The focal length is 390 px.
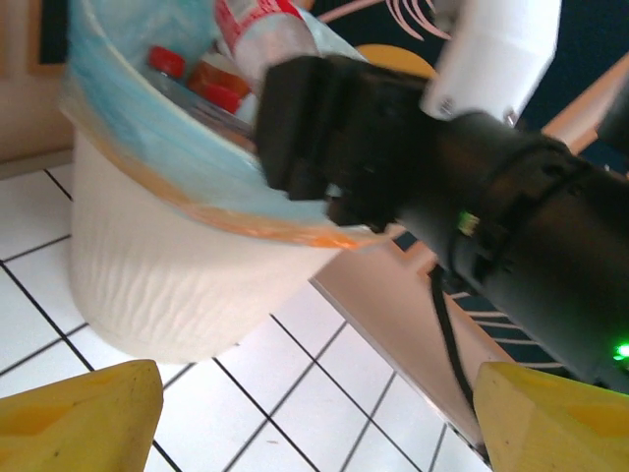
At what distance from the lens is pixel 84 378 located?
0.08 metres

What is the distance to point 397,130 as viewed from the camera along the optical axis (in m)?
0.15

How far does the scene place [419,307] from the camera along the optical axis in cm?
58.0

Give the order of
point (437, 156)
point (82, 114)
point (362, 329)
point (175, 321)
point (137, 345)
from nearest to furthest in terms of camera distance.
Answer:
point (437, 156)
point (82, 114)
point (175, 321)
point (137, 345)
point (362, 329)

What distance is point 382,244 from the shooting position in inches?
22.57

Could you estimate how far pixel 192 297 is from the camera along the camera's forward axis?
11.48 inches

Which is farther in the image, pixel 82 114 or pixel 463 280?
pixel 82 114

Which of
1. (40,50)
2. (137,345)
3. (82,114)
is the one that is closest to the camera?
(82,114)

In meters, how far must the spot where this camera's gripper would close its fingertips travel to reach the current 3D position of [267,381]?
0.39

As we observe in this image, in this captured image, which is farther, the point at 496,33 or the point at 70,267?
the point at 70,267

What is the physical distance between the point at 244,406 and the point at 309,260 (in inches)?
9.34

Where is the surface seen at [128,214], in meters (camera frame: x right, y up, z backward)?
(-0.117, 0.015, -0.245)

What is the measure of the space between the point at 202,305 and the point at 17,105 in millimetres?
340

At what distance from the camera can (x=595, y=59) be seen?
0.37 metres

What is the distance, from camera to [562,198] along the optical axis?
0.373 feet

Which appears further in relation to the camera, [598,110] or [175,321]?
[598,110]

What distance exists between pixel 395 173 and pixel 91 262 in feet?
0.90

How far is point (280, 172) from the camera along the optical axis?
0.580 feet

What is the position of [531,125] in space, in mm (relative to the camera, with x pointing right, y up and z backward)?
(239, 123, -422)

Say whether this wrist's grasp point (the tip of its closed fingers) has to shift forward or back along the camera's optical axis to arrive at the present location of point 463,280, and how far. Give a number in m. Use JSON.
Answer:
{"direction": "forward", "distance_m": 0.049}

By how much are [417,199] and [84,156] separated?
0.728 feet

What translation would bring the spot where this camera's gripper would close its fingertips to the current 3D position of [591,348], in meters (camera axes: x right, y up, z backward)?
(0.073, 0.005, -0.009)

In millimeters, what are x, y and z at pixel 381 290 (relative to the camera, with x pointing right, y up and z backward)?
(107, -81, -602)

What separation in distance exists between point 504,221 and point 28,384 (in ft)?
1.30

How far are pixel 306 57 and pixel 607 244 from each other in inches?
4.70

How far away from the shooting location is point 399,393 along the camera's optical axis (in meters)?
0.54

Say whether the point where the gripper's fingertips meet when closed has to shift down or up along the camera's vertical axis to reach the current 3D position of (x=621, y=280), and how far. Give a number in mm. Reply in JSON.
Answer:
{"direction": "up", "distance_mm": 23}
